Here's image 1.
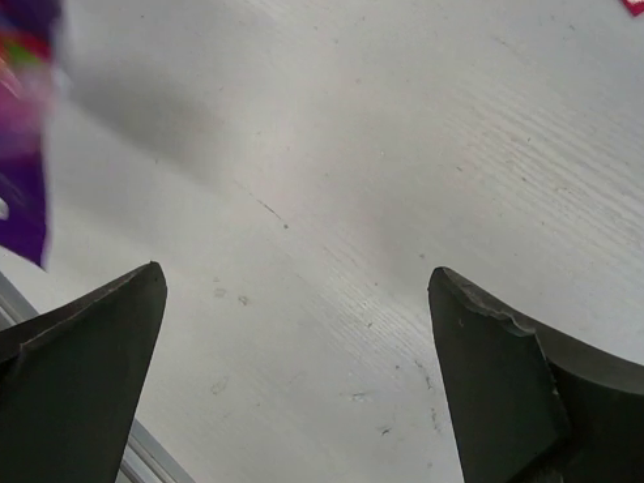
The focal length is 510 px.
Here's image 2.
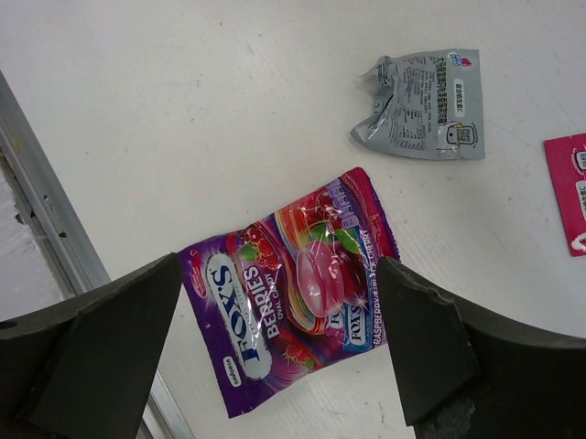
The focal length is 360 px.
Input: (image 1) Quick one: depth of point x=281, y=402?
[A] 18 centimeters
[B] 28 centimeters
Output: [B]
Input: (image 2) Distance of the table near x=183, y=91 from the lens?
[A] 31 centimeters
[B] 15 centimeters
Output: [A]
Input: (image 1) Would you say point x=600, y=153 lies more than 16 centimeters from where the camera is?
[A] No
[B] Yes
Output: [B]
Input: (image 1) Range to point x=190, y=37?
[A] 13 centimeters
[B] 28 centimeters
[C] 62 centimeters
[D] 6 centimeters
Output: [B]
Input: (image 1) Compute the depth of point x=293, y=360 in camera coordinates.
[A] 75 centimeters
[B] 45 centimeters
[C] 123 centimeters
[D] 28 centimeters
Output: [D]
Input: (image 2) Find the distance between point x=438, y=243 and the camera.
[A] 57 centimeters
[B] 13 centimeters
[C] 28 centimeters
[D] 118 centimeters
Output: [C]
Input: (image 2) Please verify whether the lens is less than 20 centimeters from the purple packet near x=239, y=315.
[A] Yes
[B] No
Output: [B]
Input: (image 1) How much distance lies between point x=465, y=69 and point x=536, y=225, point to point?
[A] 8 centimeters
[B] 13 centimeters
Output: [A]
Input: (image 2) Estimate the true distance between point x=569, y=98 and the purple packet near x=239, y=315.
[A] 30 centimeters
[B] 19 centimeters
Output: [A]
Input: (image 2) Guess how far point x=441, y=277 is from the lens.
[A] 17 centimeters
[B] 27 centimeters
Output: [B]
